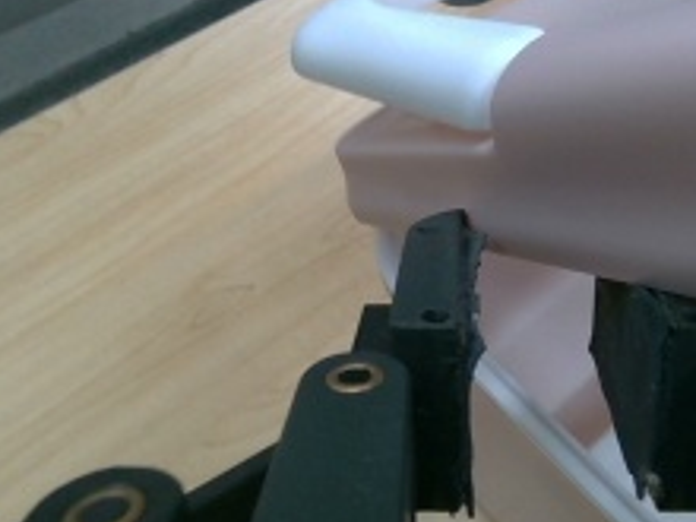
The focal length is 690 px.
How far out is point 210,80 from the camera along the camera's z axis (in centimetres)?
42.0

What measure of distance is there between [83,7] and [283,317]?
145.7 cm

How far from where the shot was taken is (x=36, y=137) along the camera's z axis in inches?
16.22

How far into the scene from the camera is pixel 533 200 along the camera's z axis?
0.09 m

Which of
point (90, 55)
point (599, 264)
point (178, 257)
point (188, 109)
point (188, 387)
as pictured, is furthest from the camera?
point (90, 55)

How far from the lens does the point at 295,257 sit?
333 mm

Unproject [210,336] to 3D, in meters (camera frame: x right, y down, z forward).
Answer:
(-0.058, 0.033, 0.316)

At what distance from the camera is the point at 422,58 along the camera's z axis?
109mm

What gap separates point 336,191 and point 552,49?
271 mm

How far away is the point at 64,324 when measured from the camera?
0.33m

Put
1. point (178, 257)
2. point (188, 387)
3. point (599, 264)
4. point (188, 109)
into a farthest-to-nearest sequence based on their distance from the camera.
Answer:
1. point (188, 109)
2. point (178, 257)
3. point (188, 387)
4. point (599, 264)

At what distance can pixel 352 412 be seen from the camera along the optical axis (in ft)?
0.22

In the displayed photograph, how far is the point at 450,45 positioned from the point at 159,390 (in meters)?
0.24

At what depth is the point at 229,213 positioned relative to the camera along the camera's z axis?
0.36 meters

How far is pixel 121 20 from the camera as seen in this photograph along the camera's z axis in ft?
4.94

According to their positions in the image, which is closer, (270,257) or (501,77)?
(501,77)

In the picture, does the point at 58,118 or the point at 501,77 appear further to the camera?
the point at 58,118

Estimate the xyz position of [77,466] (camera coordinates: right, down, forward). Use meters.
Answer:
(-0.104, 0.080, 0.293)

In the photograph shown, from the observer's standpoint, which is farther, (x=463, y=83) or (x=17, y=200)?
(x=17, y=200)

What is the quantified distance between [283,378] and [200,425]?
0.120ft

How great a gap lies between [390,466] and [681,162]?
0.144ft

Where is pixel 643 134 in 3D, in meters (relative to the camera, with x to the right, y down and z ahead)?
(0.033, -0.014, 0.072)

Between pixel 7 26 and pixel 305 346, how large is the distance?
151.1cm
